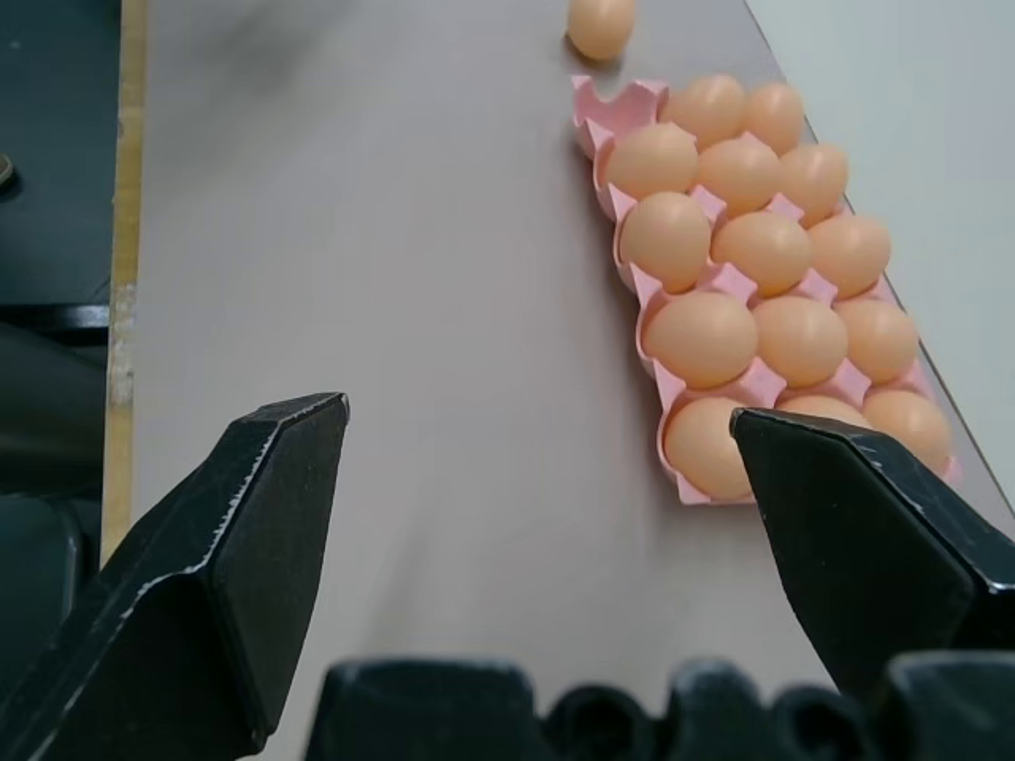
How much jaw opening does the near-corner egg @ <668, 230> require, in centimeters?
3.8 centimeters.
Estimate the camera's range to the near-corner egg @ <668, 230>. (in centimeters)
26.2 centimeters.
